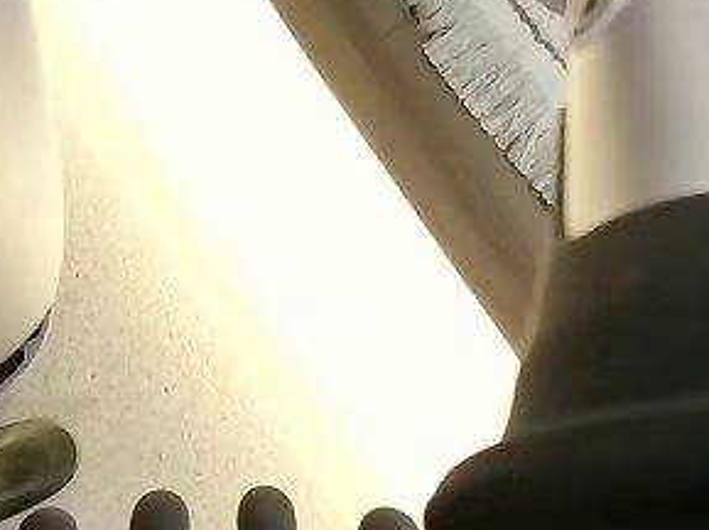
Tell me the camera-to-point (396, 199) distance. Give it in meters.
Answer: Maybe 0.663 m.
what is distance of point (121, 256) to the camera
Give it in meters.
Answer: That's 0.646 m.
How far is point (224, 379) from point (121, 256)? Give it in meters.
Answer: roughly 0.143 m
